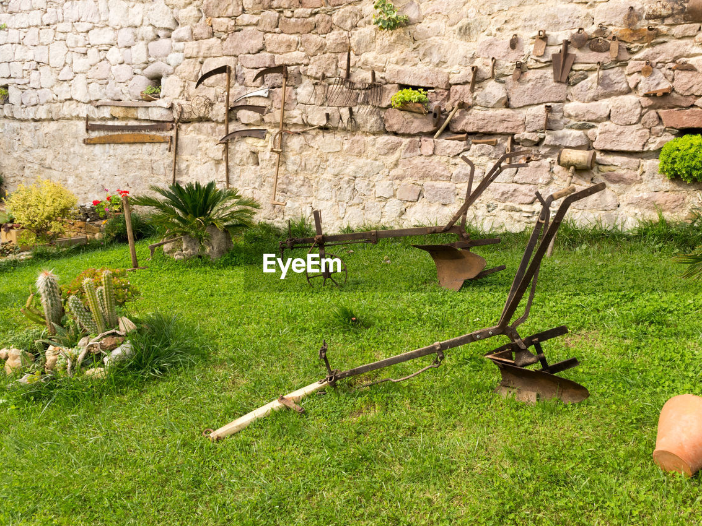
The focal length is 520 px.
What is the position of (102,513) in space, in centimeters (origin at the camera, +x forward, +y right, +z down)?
(230, -107, 108)

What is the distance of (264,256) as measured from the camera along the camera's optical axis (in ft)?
18.4

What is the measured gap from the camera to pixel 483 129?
6059 mm

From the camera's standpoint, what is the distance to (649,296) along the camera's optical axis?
3.87m

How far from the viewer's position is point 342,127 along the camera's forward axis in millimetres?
6817

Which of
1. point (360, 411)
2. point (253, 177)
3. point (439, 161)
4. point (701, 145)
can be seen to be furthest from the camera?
point (253, 177)

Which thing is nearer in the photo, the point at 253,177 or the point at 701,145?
the point at 701,145

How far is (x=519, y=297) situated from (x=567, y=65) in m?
3.94

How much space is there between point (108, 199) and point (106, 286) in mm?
5172

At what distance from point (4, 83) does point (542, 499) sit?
11.1 metres

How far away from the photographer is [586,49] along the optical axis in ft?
17.9

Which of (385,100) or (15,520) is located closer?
(15,520)

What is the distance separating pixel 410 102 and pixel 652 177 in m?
2.76

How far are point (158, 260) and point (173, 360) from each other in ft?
10.4

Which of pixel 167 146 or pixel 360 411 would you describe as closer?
pixel 360 411

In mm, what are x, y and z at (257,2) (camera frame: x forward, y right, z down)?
(7094, -1258, -3518)

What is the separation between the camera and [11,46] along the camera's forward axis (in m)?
9.38

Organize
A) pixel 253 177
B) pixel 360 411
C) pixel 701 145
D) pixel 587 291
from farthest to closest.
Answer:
pixel 253 177 → pixel 701 145 → pixel 587 291 → pixel 360 411

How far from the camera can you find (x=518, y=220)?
6.08 meters

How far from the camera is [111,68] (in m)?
8.41

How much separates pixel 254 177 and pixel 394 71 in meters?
2.48

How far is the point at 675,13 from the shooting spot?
504cm

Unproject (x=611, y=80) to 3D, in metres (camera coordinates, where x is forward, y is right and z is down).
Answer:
(5.40, 2.72, -1.90)
